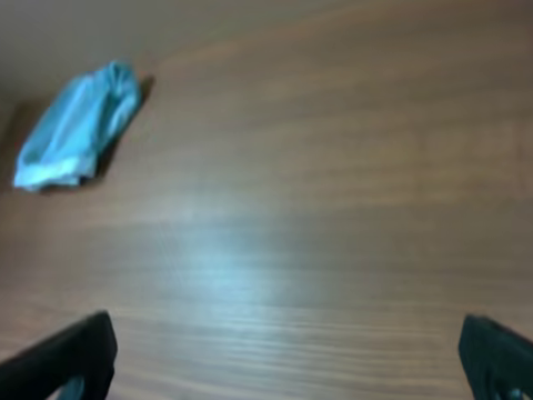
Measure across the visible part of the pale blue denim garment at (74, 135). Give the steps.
True size: about 28.4 cm
Opposite edges: (40, 188), (122, 63)
Apparent size = sqrt((122 - 40)^2 + (188 - 63)^2) = 149 px
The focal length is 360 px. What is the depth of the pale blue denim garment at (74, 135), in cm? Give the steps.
Distance = focal length * true size / apparent size = 360 * 28.4 / 149 = 68.6 cm
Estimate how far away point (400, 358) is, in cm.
37.0
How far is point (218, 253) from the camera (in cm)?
50.7
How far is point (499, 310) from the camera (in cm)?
35.4
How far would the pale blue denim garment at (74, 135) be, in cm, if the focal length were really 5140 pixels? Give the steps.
Distance = focal length * true size / apparent size = 5140 * 28.4 / 149 = 979.7 cm
